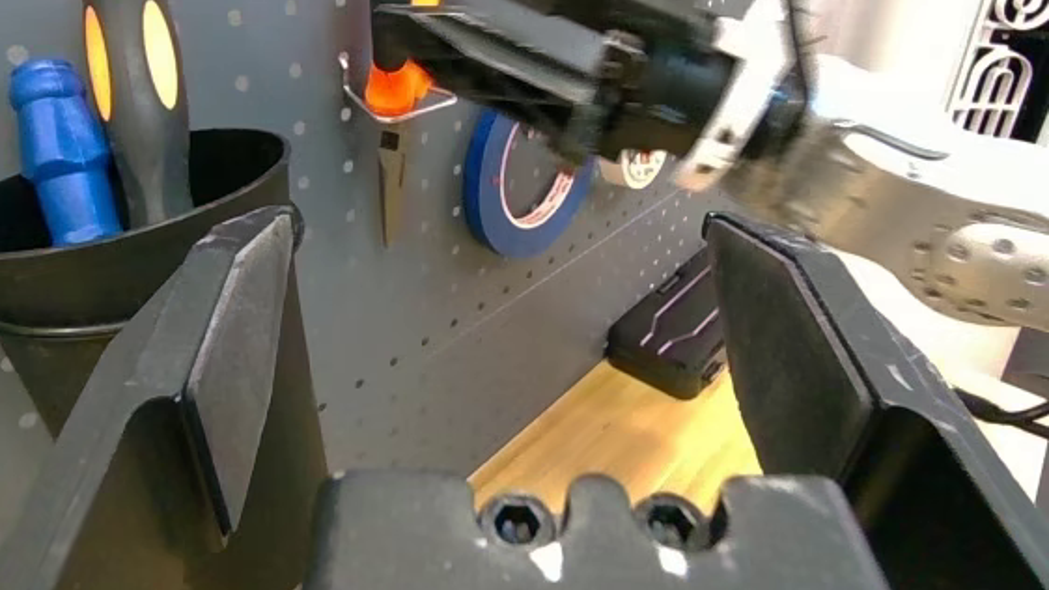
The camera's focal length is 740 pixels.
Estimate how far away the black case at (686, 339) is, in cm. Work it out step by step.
True size ~ 9.0 cm
Endpoints: (649, 295), (716, 375)
Size in pixels = sqrt((716 - 649)**2 + (375 - 295)**2) = 104 px
Depth = focal length * true size / size in pixels = 740 * 9.0 / 104 = 64.0 cm
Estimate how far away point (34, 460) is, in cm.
25.7
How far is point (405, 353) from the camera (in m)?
0.402
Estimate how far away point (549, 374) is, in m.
0.544
